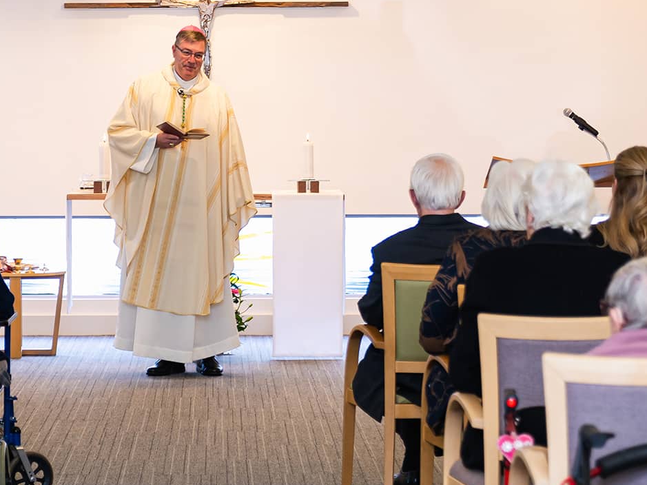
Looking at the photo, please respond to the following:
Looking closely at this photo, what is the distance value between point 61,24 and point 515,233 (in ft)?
24.2

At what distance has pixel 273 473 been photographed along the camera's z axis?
5582mm

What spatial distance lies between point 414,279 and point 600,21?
697 cm

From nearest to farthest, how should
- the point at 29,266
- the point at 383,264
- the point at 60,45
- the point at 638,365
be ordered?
the point at 638,365
the point at 383,264
the point at 29,266
the point at 60,45

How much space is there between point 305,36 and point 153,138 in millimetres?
3670

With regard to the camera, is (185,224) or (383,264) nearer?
(383,264)

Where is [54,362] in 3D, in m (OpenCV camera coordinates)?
(-1.51, 0.67, 8.15)

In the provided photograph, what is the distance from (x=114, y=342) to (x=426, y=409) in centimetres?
446

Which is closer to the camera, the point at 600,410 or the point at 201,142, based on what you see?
the point at 600,410

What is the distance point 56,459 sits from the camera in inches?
227

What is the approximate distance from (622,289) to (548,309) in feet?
2.56

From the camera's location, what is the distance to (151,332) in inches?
306

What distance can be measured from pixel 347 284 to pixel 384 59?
174cm

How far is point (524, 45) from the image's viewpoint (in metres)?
11.1

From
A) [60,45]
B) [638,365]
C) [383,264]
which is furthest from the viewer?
[60,45]

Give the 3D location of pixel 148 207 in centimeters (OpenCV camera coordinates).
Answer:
(-93, -19, 770)

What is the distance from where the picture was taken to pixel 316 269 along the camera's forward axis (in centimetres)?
816

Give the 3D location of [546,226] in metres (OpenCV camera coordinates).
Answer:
(0.59, -0.05, 3.93)

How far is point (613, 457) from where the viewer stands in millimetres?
2524

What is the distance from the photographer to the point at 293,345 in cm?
829

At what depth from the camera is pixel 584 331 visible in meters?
3.34

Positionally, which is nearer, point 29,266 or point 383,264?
point 383,264

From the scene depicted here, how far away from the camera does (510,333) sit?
3319 mm
